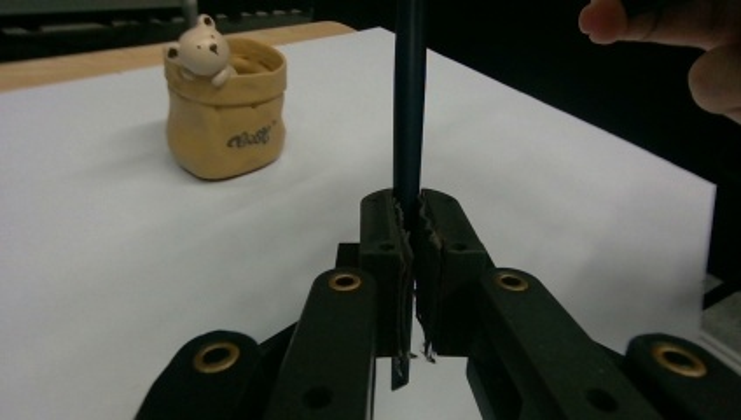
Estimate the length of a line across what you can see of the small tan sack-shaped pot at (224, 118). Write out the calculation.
Real size ≈ 7.2 cm
Edge pixels: (169, 110), (281, 107)
Size in pixels = √((281 - 169)² + (110 - 107)²) = 112 px
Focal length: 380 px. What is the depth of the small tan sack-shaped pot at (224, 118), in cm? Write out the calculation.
Depth = focal length · real size / size in pixels = 380 · 7.2 / 112 = 24.4 cm
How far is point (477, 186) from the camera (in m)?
0.33
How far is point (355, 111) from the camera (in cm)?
38.8
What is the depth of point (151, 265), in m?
0.21
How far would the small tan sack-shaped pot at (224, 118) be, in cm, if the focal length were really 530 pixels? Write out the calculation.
Depth = focal length · real size / size in pixels = 530 · 7.2 / 112 = 34.1 cm
